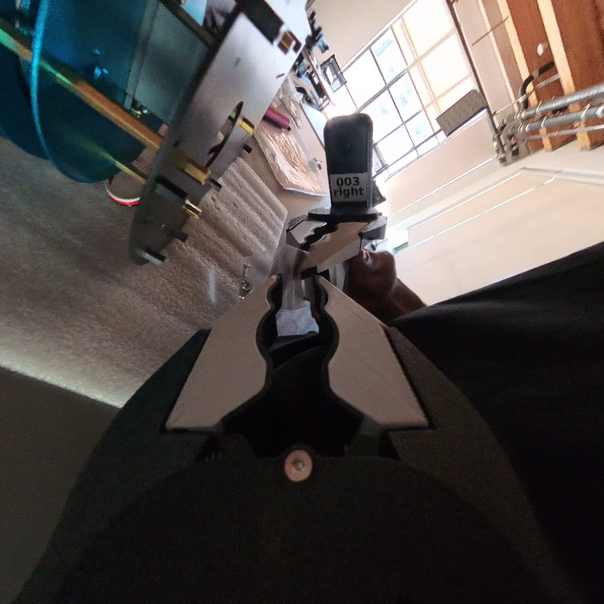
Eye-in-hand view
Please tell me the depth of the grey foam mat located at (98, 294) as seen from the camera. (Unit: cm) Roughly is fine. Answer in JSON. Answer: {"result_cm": 13}
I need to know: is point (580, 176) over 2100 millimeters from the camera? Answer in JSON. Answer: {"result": true}
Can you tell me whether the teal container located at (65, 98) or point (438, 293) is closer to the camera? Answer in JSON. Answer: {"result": "teal container located at (65, 98)"}
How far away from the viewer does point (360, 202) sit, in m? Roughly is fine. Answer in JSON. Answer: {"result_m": 0.28}
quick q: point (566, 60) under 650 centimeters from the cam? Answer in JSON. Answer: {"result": true}
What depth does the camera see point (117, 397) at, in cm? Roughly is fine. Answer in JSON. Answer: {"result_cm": 12}
